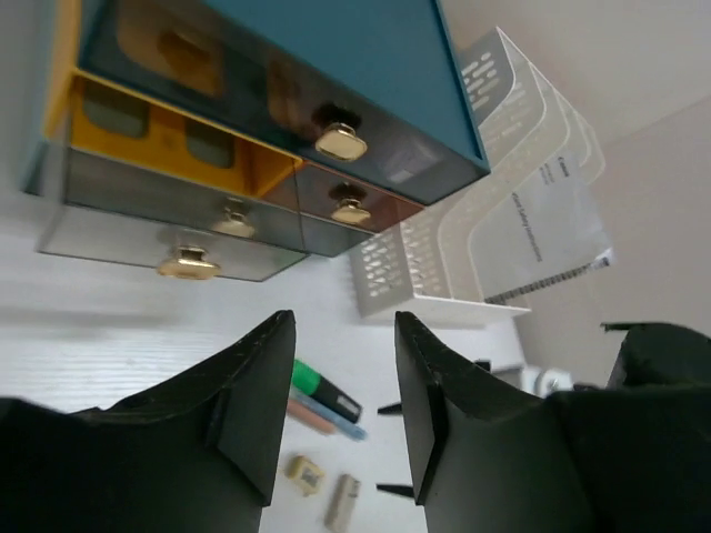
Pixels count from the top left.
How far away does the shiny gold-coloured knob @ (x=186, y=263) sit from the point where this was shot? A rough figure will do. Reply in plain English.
It's 0.27 m away.
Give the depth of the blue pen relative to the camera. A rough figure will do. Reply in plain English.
It's 0.48 m away.
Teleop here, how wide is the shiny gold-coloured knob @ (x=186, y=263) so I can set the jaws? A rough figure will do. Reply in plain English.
roughly 0.03 m
